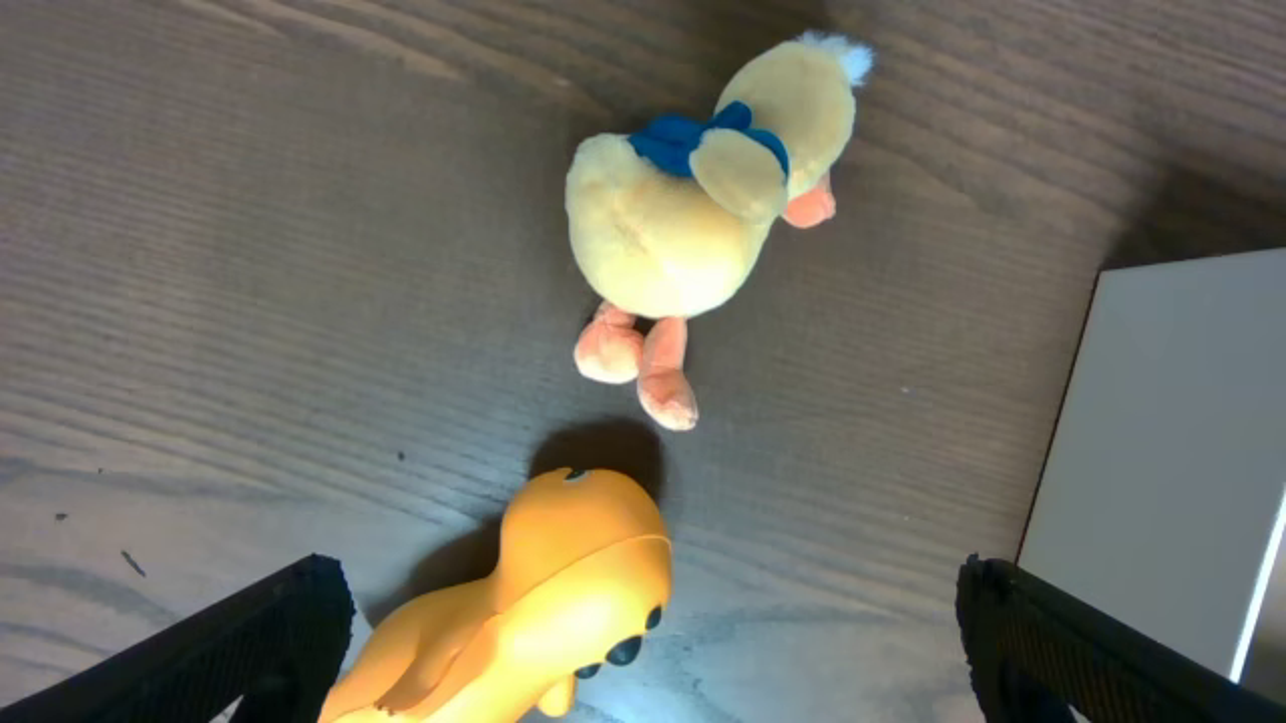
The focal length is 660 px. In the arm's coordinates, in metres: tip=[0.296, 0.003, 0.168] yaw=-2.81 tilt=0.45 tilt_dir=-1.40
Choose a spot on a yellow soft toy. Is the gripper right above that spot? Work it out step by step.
Yellow soft toy: pixel (686, 187)
Spot straight below the gripper: (612, 437)
Offset right in the picture ≈ 0.021 m
Offset up in the picture ≈ 0.088 m
Picture right, in the arm's axes = (cos(yaw), sin(yaw)) = (cos(-2.81), sin(-2.81)) = (-0.946, -0.326)
Picture up, in the arm's axes = (-sin(yaw), cos(yaw)) = (0.326, -0.946)
Move = offset right × picture right + offset up × picture up = 0.021 × (-0.946, -0.326) + 0.088 × (0.326, -0.946) = (0.009, -0.090) m
Target = tip + move = (0.296, 0.003) + (0.009, -0.090) = (0.305, -0.087) m
Distance to move = √(0.009² + (-0.090)²) = 0.090 m
Lined up (within 0.02 m)? 0.090 ≥ 0.02, so no
